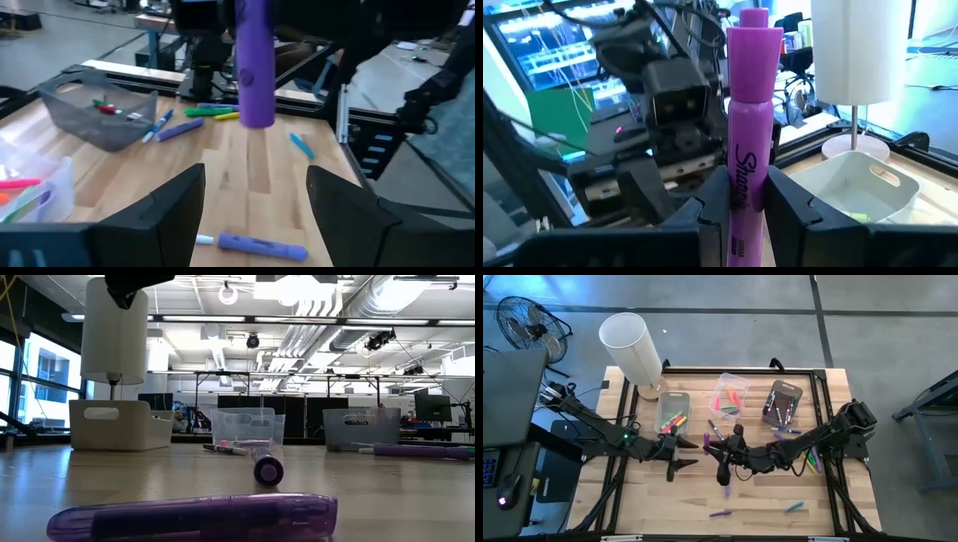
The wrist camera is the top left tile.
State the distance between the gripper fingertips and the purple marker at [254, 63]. About 5.1 cm straight-line.
